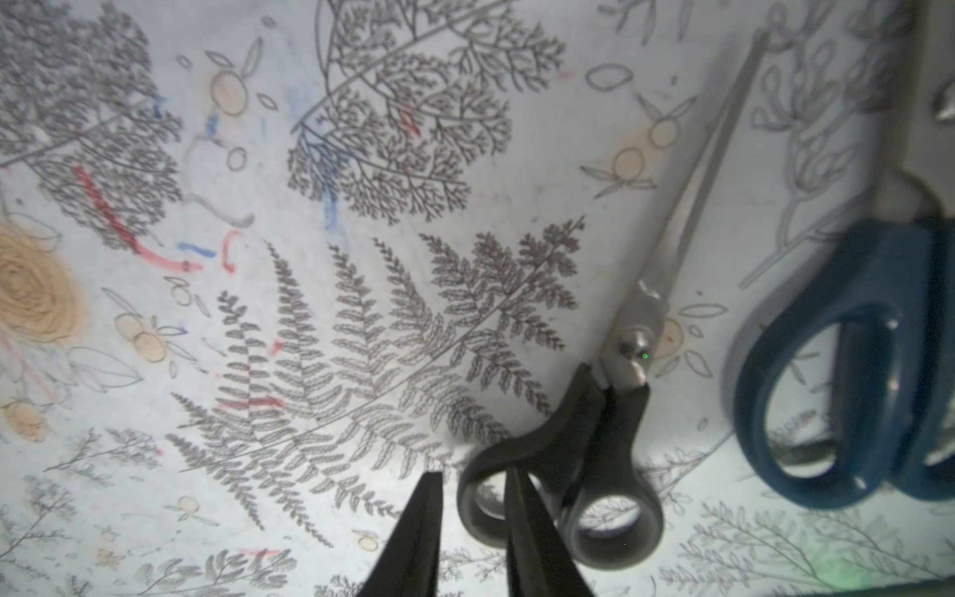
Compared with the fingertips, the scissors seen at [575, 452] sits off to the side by 2.9cm to the right.
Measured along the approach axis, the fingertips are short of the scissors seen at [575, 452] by 0.5cm.
